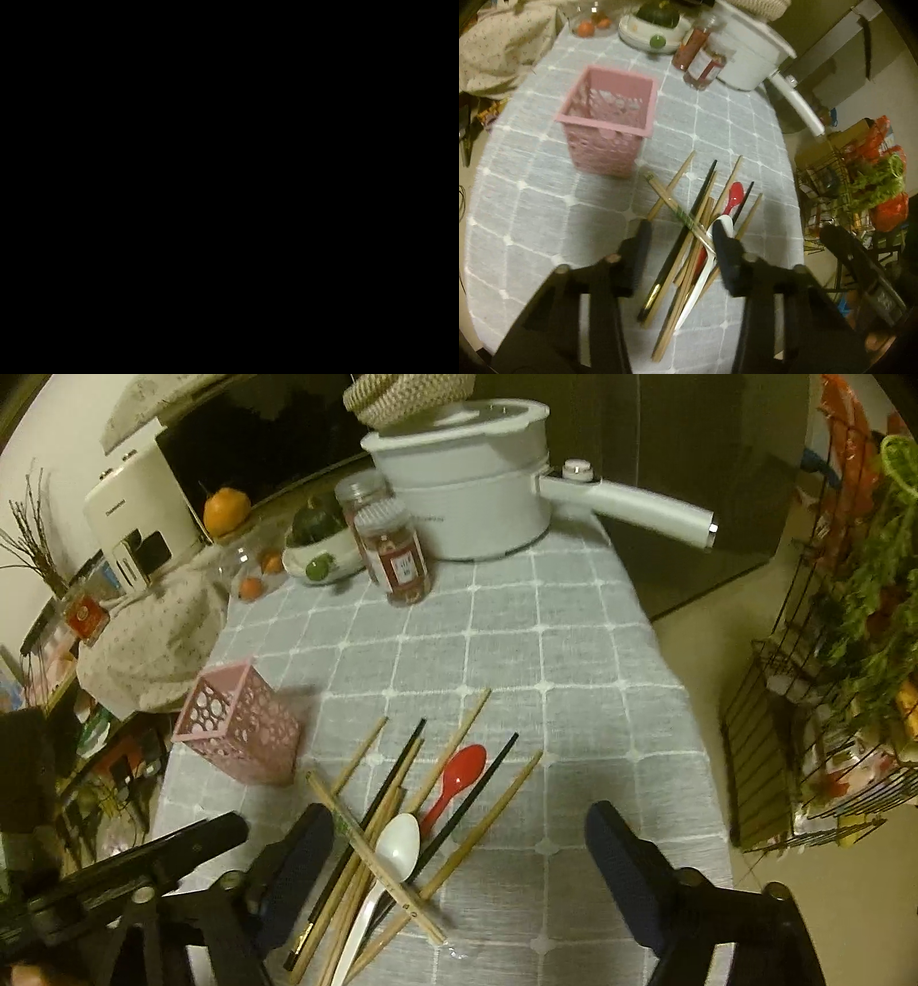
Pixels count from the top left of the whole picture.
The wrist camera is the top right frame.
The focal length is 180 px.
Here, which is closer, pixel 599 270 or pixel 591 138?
pixel 599 270

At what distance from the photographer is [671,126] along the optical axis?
26.4cm

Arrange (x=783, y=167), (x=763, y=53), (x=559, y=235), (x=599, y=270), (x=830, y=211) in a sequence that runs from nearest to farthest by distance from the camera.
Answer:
(x=599, y=270) → (x=559, y=235) → (x=763, y=53) → (x=783, y=167) → (x=830, y=211)

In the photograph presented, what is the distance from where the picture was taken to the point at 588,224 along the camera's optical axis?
0.17m

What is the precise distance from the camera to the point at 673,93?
0.29m

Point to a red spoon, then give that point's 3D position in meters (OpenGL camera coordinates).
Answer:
(734,193), at (0.085, -0.020, -0.266)

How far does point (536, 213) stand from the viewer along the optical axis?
146 millimetres

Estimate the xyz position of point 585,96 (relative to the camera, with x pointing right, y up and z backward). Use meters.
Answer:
(-0.096, 0.085, -0.145)

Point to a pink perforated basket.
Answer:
(607, 120)

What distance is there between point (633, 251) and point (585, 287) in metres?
0.03

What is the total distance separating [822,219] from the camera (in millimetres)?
403

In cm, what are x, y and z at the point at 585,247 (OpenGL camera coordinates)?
(-10.3, -7.1, -16.0)

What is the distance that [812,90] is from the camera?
0.48 meters

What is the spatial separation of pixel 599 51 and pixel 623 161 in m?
0.28

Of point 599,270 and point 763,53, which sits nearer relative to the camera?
point 599,270

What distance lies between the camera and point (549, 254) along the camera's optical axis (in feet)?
0.45

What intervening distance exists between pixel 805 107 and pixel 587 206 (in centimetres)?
49.6

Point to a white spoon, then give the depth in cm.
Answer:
[705,276], 18.5 cm

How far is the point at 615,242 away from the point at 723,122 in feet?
0.91

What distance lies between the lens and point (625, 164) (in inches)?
6.88
